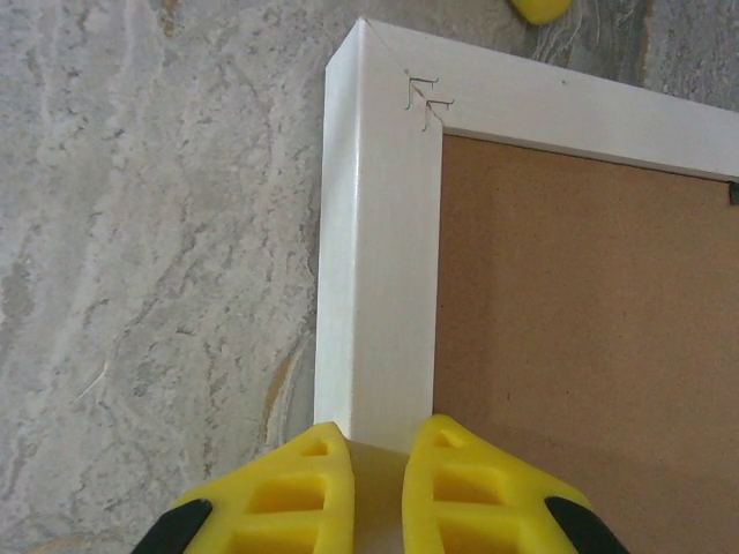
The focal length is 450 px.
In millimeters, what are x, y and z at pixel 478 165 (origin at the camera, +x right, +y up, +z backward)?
(24, 25, -101)

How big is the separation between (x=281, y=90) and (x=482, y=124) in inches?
1.89

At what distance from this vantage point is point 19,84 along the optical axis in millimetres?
89

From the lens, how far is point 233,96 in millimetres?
103

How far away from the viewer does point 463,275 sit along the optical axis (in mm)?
103

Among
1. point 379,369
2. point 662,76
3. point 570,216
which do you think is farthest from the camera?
point 662,76

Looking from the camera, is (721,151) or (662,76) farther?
(662,76)

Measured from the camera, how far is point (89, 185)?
0.093 metres

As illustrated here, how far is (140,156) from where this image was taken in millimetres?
97

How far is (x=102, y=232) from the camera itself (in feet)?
0.310

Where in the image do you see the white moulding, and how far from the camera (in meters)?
[374,254], 0.087 meters

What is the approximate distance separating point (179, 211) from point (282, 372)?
0.044 m

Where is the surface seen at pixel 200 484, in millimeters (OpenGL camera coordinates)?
(-39, -47, -103)

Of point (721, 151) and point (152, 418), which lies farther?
point (721, 151)

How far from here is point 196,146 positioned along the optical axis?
101 mm

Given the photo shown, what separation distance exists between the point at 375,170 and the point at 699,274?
107mm

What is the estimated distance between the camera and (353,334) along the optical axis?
3.38 inches

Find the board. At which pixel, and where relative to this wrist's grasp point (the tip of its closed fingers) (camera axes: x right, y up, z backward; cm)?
(577, 323), offset (5.2, 2.3, -2.2)

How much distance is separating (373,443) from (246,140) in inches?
2.86
